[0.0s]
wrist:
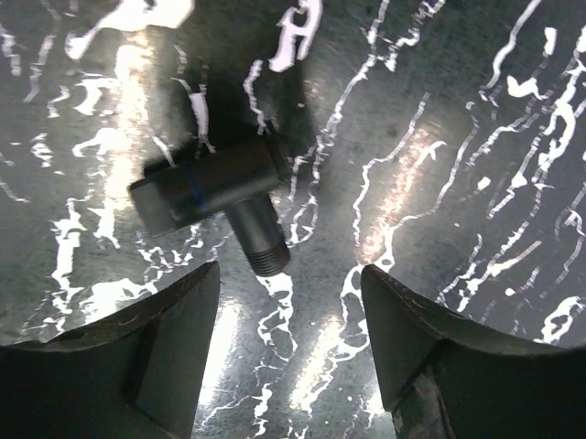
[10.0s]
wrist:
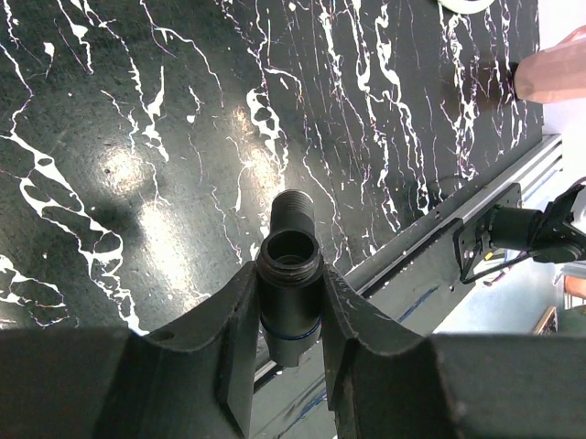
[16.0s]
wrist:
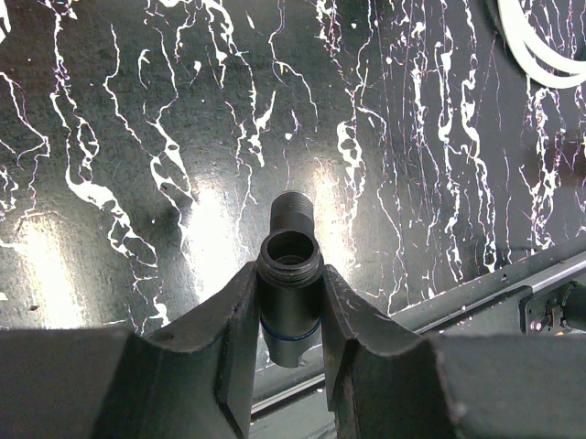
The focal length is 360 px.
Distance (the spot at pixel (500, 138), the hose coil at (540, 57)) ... 11.4 centimetres.
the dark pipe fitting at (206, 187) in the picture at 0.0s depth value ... 13.8 centimetres.
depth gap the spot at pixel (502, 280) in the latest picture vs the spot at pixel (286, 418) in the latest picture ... 13.4 centimetres.
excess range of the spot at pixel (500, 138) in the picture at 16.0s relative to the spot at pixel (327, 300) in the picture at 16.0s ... 32.5 centimetres.
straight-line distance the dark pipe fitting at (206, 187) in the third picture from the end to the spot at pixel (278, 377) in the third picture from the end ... 15.2 centimetres.
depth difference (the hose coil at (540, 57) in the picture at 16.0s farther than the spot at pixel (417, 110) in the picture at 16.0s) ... 6.5 centimetres.
